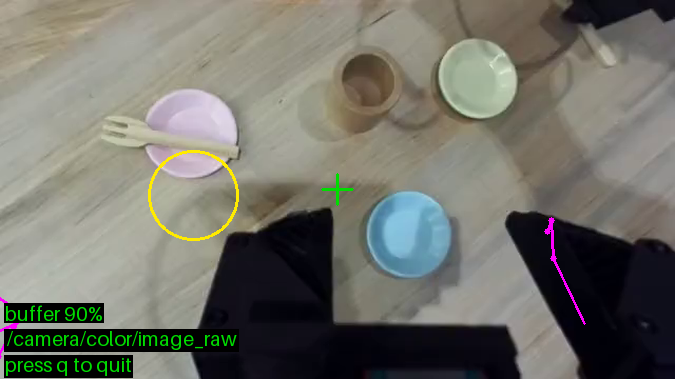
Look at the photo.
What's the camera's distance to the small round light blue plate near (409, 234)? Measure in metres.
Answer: around 0.358 meters
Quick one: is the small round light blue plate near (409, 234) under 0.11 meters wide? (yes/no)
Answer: yes
